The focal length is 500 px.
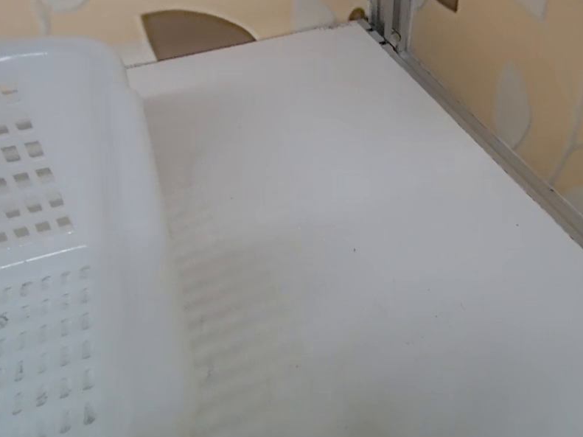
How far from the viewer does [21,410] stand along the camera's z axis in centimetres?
23.9

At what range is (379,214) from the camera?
0.299 m

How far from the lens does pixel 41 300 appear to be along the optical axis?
0.914 ft

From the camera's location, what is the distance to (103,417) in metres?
0.230

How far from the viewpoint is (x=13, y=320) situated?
271mm

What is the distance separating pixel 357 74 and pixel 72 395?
0.984 ft

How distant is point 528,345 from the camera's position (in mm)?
233

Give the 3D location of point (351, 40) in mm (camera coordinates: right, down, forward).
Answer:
(60, -156, 456)

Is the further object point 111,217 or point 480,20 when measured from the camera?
point 480,20

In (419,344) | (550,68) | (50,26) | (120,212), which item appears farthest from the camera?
(50,26)

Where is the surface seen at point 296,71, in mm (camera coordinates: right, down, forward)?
(9, -119, 426)

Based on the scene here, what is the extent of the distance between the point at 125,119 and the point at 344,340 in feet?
0.439

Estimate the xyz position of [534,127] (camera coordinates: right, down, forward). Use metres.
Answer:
(0.198, -0.069, 0.378)

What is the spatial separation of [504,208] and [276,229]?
142 millimetres

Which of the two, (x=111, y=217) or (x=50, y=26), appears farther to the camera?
(x=50, y=26)

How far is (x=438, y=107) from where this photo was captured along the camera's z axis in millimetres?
374

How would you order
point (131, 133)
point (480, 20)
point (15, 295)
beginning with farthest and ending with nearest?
point (480, 20), point (15, 295), point (131, 133)

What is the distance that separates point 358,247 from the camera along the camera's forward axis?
28.1cm

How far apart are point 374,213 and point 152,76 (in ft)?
0.794

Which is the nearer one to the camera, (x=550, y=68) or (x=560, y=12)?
(x=560, y=12)

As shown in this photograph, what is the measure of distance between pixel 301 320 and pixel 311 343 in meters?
0.013

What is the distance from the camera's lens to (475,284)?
0.851ft

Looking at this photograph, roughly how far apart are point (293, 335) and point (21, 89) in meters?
0.170
